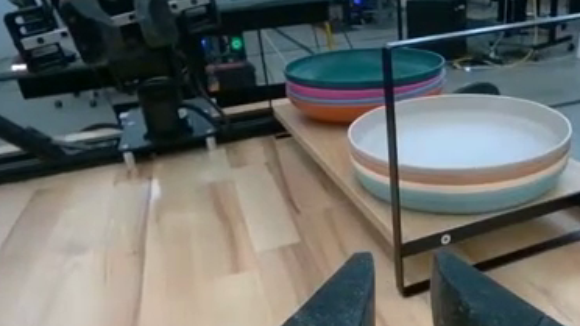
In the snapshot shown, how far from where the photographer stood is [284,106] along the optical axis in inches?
27.44

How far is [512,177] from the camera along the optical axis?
1.123 feet

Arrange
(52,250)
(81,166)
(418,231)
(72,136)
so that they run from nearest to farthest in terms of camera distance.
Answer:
(418,231) < (52,250) < (81,166) < (72,136)

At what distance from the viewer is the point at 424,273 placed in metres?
0.369

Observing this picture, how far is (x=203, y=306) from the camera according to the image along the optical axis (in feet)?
1.278

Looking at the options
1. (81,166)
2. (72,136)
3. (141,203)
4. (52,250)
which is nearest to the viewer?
(52,250)

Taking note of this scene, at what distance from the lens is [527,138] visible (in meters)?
0.425

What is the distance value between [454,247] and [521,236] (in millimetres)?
60

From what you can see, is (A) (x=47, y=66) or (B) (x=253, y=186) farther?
(B) (x=253, y=186)

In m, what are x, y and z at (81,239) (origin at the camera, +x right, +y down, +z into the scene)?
(-0.200, 0.075, 0.520)

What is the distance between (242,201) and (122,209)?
0.435 ft

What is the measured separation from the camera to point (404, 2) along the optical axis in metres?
4.439

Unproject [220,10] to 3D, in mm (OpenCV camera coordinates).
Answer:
(-153, -350, 1208)

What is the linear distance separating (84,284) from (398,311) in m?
0.265

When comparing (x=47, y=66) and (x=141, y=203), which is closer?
(x=47, y=66)

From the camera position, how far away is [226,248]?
1.518ft

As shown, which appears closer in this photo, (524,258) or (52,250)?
(524,258)

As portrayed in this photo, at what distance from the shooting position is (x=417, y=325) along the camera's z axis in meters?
0.330

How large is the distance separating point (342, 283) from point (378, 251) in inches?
13.43

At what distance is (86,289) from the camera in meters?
0.436

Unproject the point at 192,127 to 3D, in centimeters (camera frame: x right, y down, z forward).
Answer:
(-13.2, -4.9, 73.2)

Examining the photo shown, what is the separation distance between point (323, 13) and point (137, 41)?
769mm

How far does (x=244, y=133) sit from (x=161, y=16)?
0.836 feet
